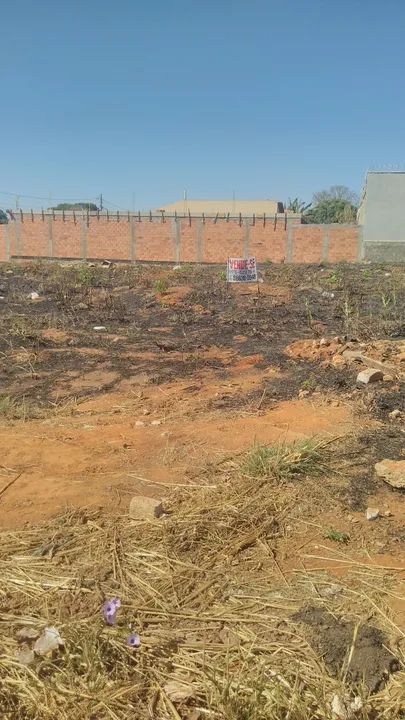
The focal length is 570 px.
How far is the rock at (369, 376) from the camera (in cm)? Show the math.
Opposite edges: (356, 380), (383, 372)
Real span ≈ 29.4 cm
Span in the image = √((383 − 356)² + (380 − 372)²) = 28 px
Distance from the camera = focal length × real span ÷ span in the image = 570 × 29.4 ÷ 28 = 598.5 cm
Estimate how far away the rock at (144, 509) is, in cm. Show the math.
Opposite edges: (128, 508), (163, 508)
Real span ≈ 20.6 cm
Span in the image = 163 − 128 = 35 px
Distance from the camera = focal length × real span ÷ span in the image = 570 × 20.6 ÷ 35 = 335.5 cm
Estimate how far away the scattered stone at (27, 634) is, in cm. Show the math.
Opposite edges: (16, 634), (38, 634)
Real span ≈ 9.3 cm
Span in the image = 38 − 16 = 22 px
Distance from the camera = focal length × real span ÷ span in the image = 570 × 9.3 ÷ 22 = 241.0 cm
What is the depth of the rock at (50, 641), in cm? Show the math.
Opposite edges: (33, 649), (60, 634)
Real span ≈ 12.3 cm
Span in the image = √((60 − 33)² + (649 − 634)²) = 31 px
Distance from the camera = focal length × real span ÷ span in the image = 570 × 12.3 ÷ 31 = 226.2 cm
